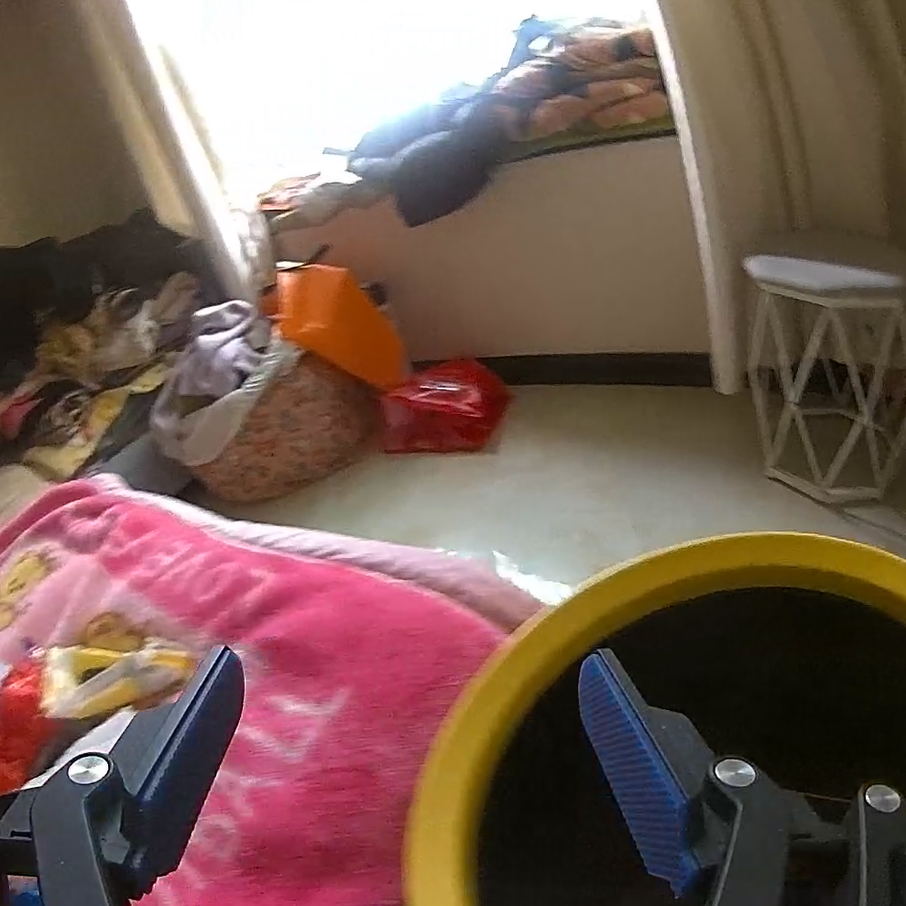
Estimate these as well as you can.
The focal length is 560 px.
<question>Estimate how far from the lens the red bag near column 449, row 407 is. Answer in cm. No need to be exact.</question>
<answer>144 centimetres</answer>
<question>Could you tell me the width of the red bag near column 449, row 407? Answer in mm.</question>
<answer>349 millimetres</answer>
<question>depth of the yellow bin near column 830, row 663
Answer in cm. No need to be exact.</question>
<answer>22 centimetres</answer>
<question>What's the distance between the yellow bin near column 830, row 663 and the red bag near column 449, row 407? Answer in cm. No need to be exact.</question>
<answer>127 centimetres</answer>
